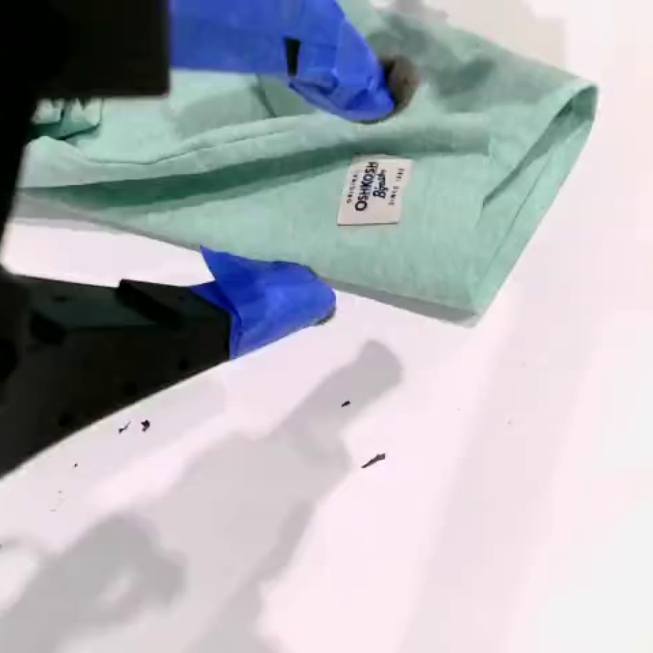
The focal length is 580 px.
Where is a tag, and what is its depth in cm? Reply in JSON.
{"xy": [374, 195], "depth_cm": 16.7}
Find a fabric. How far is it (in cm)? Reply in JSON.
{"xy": [489, 150], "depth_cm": 16.5}
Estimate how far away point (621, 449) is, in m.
0.15
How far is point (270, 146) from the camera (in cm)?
17.0
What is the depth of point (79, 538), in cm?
16.1
